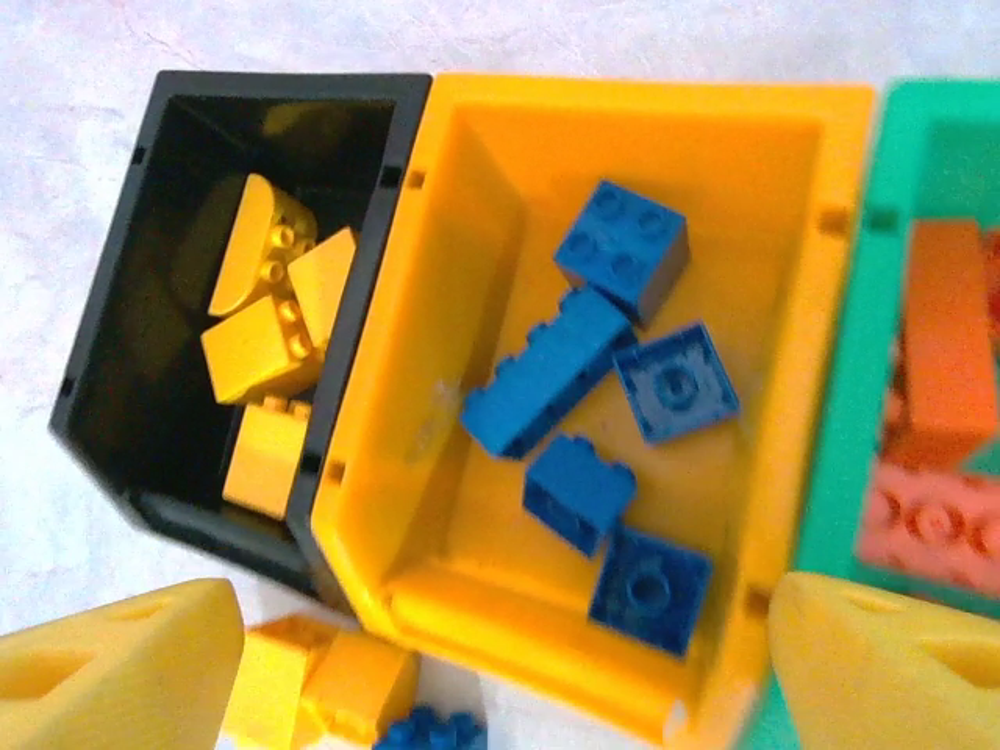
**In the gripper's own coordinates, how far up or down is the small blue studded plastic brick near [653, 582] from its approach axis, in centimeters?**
Down 7.0 centimeters

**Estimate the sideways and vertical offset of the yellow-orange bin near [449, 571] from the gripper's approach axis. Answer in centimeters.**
Left 1.8 centimeters, down 9.3 centimeters

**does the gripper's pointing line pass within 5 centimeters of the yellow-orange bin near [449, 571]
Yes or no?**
No

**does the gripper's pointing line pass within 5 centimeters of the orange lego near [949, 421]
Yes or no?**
No

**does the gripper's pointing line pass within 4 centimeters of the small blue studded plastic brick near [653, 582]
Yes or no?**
No

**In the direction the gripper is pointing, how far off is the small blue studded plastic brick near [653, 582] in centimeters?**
7.6 centimeters

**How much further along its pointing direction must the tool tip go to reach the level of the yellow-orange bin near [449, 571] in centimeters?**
10.5 centimeters

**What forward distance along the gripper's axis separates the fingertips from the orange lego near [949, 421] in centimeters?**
6.4 centimeters

